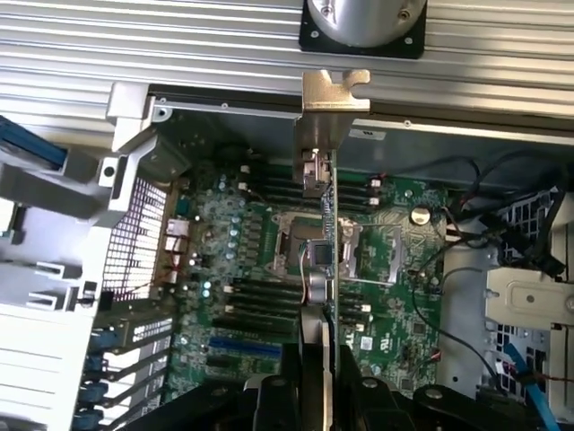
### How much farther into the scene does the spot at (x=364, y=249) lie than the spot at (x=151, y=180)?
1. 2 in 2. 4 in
1. 2 in

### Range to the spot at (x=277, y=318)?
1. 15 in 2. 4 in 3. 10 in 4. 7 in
1. 15 in

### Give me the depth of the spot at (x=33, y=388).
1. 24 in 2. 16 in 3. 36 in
2. 16 in

